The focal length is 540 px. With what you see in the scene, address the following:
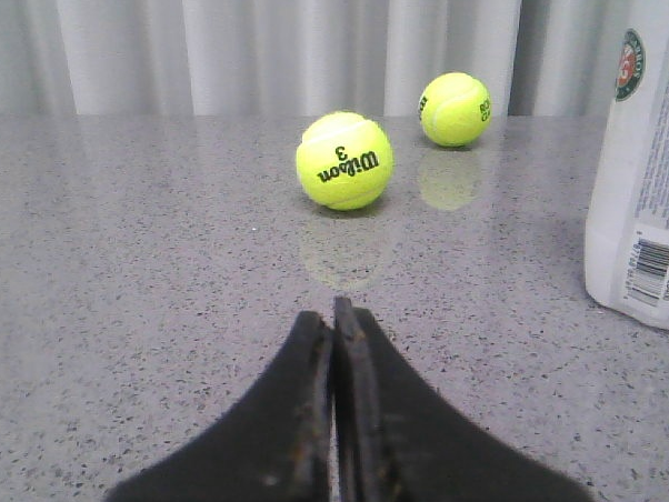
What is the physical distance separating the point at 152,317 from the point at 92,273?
0.219 ft

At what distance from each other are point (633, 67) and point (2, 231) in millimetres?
383

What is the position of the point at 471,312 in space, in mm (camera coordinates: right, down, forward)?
(69, 31, 275)

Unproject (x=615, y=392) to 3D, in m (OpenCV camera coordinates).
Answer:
(0.112, 0.056, 0.223)

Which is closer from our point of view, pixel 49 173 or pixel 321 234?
pixel 321 234

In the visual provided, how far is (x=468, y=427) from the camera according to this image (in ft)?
0.230

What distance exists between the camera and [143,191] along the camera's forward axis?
43.6 centimetres

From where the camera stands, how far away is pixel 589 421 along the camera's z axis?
0.210 m

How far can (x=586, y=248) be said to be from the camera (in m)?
0.276

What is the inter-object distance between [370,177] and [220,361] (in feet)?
0.564

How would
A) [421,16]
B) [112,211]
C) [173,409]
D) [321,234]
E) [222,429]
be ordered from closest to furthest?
[222,429] < [173,409] < [321,234] < [112,211] < [421,16]

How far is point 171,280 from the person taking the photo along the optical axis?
12.10 inches

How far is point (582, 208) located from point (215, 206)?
0.871 feet

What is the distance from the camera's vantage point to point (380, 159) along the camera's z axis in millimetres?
365

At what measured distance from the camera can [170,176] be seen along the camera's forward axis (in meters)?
0.469

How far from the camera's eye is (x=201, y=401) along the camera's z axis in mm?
222

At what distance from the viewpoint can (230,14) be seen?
2.018ft

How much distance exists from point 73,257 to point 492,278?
24.9cm

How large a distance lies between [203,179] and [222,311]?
0.685 feet

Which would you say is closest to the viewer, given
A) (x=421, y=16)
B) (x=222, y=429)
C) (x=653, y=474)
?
(x=222, y=429)

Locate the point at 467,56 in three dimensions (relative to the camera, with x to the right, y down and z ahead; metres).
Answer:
(0.156, -0.229, 0.632)

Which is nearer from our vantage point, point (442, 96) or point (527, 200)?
point (527, 200)

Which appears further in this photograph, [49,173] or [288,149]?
[288,149]
